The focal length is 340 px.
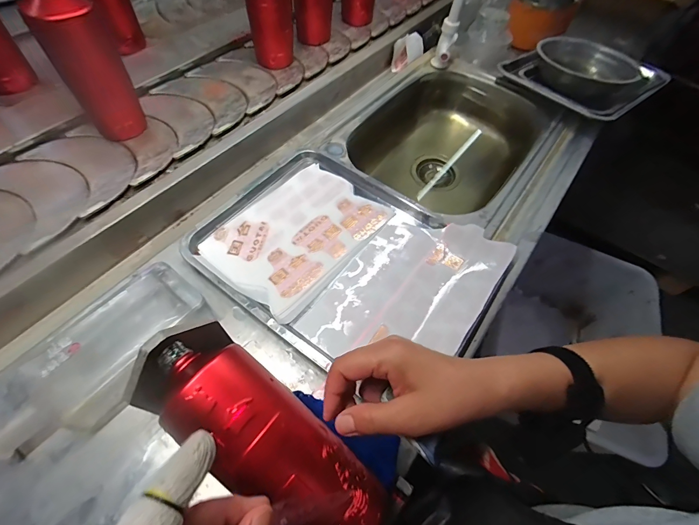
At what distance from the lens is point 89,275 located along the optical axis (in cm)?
47.7

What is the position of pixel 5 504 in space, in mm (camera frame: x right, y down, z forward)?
(-328, 230, 326)

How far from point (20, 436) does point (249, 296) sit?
0.821 feet

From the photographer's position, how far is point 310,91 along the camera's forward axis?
0.629 metres

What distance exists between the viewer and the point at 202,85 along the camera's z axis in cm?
64.3

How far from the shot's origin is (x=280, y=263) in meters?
0.474

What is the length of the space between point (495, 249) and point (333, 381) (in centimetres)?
33.4

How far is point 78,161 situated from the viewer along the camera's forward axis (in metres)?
0.527

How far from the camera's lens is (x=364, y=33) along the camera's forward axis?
789 mm

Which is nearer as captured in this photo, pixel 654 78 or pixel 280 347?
pixel 280 347

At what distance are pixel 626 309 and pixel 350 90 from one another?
104.3cm

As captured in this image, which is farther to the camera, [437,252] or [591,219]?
[591,219]

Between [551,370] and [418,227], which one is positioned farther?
[418,227]

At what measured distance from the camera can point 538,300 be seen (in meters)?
1.252

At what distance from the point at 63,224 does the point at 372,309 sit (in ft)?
1.433

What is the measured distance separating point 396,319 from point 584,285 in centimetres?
98.4

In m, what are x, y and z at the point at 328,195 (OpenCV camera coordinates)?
(-0.033, -0.106, 0.545)

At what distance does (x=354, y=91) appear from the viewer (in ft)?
2.481

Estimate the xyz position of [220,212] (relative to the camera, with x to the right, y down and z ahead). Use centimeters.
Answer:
(-19.0, -7.4, 50.4)

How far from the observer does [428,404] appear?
24.4cm

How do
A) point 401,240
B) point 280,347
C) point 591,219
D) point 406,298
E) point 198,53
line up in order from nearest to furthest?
point 280,347, point 406,298, point 401,240, point 198,53, point 591,219

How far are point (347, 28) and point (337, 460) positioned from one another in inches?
34.38

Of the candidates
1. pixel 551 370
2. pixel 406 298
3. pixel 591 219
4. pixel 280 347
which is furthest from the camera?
pixel 591 219
